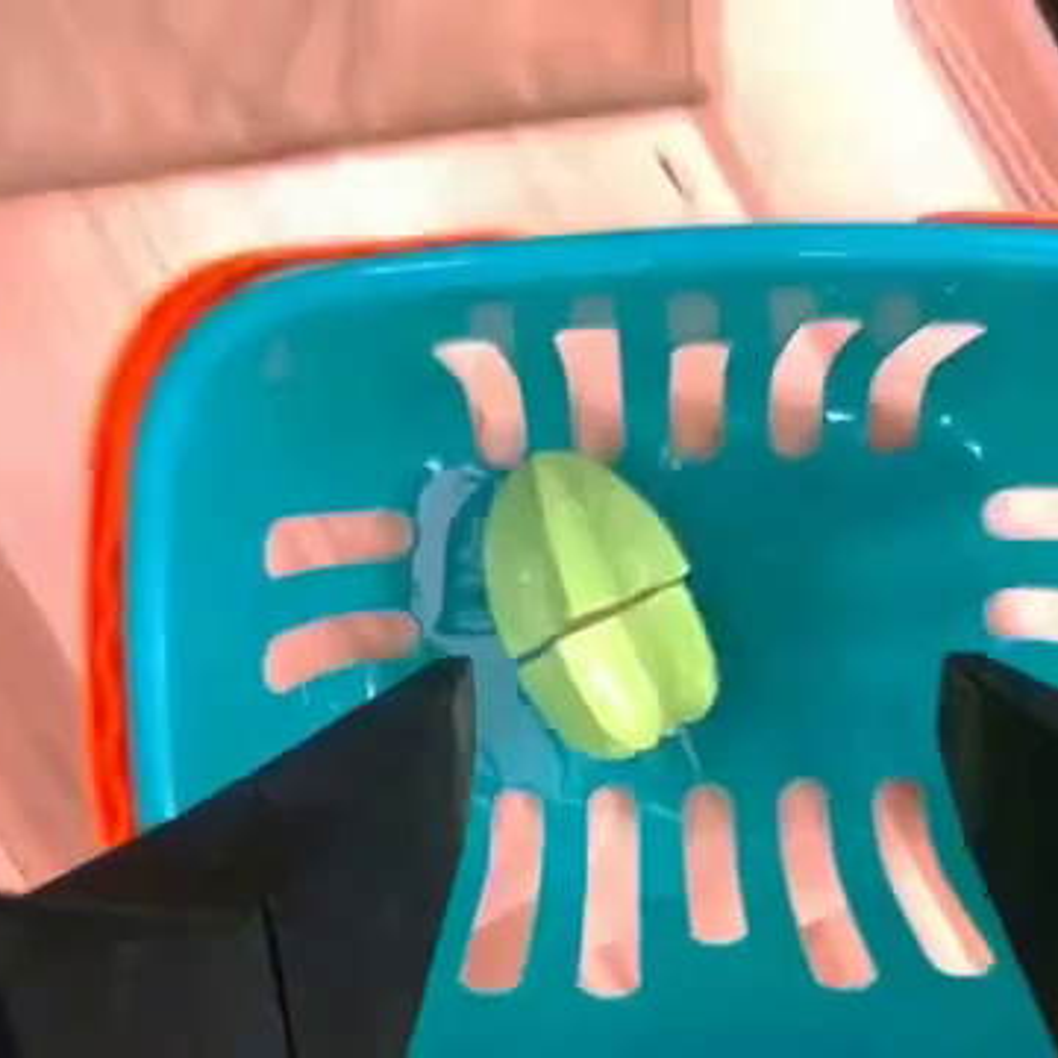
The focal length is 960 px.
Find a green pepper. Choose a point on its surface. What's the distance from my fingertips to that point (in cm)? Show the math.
Where the fingertips would meet: pixel (723, 693), depth ≈ 10.9 cm
Green pepper: pixel (583, 556), depth ≈ 21.7 cm
Ahead = object depth - fingertip depth = 21.7 - 10.9 = 10.8 cm
Right of the fingertips ≈ -2.1 cm
Down from the fingertips ≈ -1.3 cm
Distance = √(ahead² + right² + down²) = √(10.8² + (-2.1)² + (-1.3)²) = 11.1 cm
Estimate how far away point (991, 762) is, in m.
0.094
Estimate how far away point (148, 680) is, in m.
0.169
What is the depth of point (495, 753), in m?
0.260
